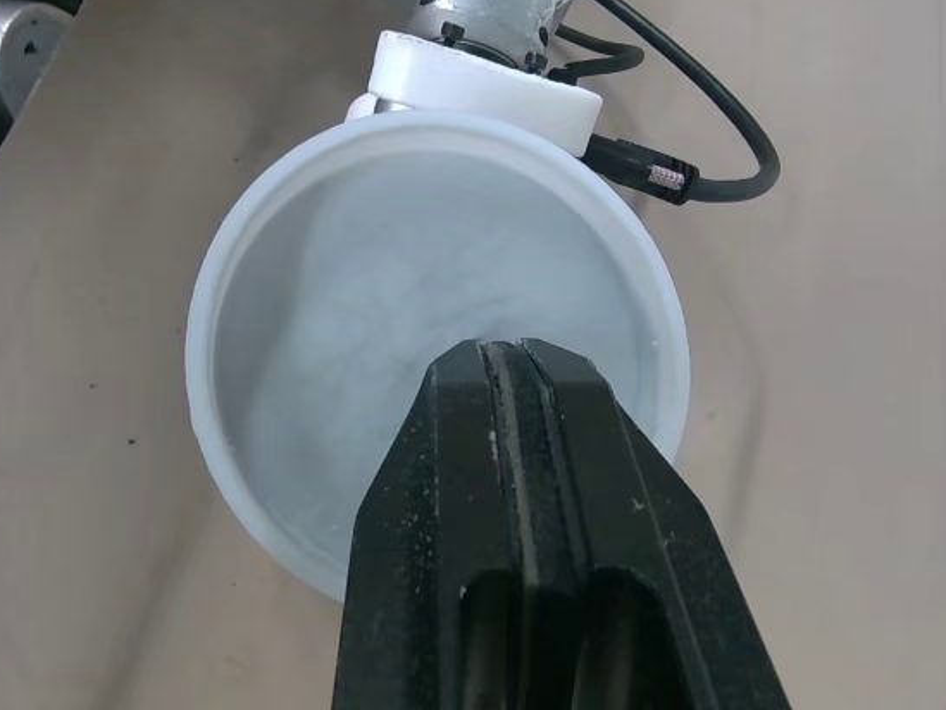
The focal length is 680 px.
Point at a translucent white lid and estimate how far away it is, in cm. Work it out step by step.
Pixel: (342, 280)
Edge pixels: (192, 421), (647, 232)
Span in pixels = √((647 − 192)² + (421 − 232)²) = 493 px
Physical span ≈ 6.7 cm
Depth = focal length × physical span / span in pixels = 680 × 6.7 / 493 = 9.2 cm
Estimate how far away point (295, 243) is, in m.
0.096
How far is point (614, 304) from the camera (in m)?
0.101
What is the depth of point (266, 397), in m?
0.096
